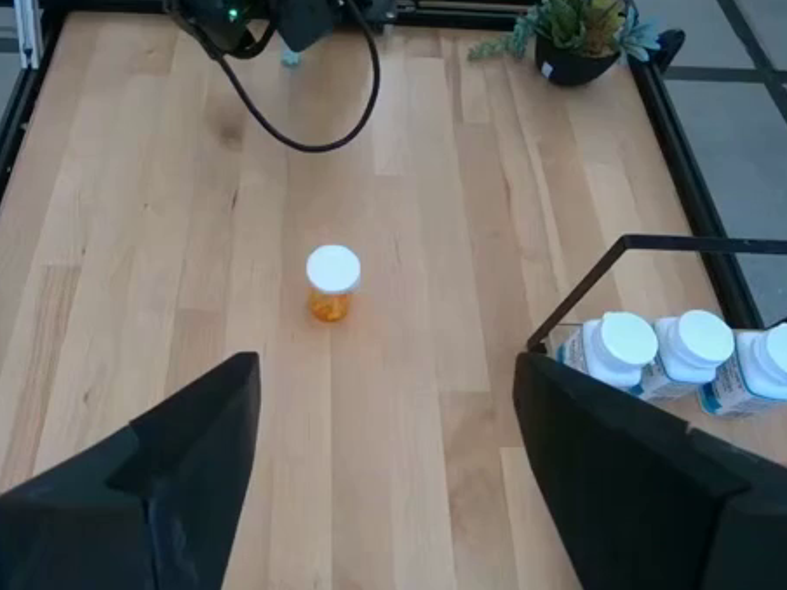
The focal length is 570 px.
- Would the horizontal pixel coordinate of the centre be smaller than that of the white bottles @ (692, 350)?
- yes
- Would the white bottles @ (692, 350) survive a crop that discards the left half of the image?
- yes
